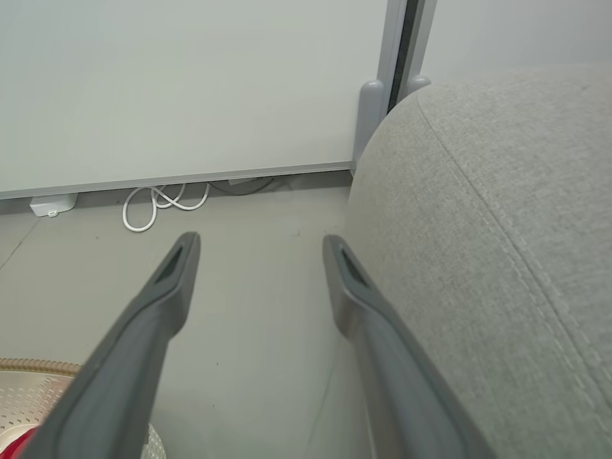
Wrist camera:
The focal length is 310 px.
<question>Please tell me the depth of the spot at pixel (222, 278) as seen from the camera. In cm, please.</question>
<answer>54.6 centimetres</answer>
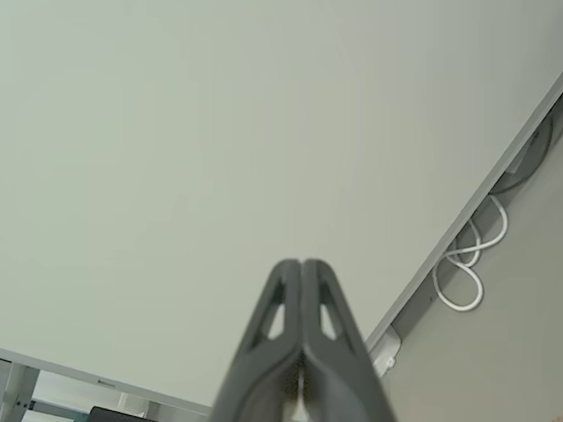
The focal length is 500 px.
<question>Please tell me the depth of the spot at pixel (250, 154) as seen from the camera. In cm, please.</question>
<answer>73.9 centimetres</answer>
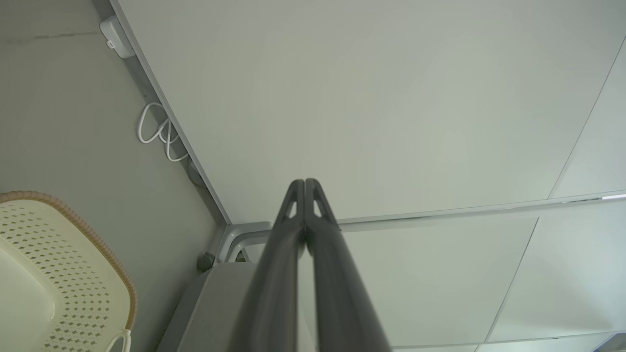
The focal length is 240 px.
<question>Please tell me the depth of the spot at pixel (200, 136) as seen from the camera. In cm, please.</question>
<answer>73.2 centimetres</answer>
